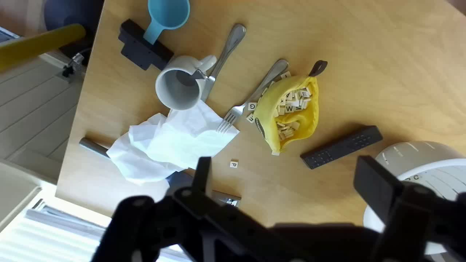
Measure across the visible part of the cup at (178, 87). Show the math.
Actual size ≈ 10.5 cm
Endpoints: (167, 107), (195, 58)
Size in pixels = √((195 − 167)² + (107 − 58)²) = 56 px
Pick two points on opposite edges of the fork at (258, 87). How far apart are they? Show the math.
Actual size ≈ 22.0 cm
Endpoints: (217, 131), (285, 60)
Size in pixels = √((285 − 217)² + (131 − 60)²) = 98 px
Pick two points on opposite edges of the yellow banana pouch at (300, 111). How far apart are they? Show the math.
Actual size ≈ 13.3 cm
Endpoints: (283, 79), (312, 133)
Size in pixels = √((312 − 283)² + (133 − 79)²) = 61 px
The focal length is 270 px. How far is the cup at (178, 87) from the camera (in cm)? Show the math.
Distance = focal length × actual size / size in pixels = 270 × 10.5 / 56 = 50.6 cm
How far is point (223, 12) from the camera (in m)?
0.497
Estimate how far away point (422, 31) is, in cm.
48.9
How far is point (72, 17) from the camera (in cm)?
124.7
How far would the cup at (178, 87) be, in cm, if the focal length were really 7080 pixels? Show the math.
Distance = focal length × actual size / size in pixels = 7080 × 10.5 / 56 = 1327.5 cm
